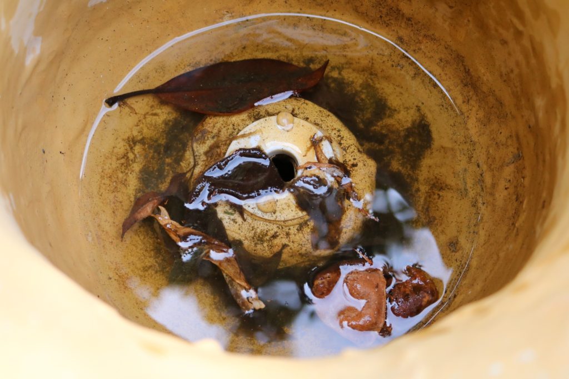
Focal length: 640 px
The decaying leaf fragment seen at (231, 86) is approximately 1 inch in width.
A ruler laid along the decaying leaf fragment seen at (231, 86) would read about 4 inches.
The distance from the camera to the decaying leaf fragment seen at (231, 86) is 11 inches.
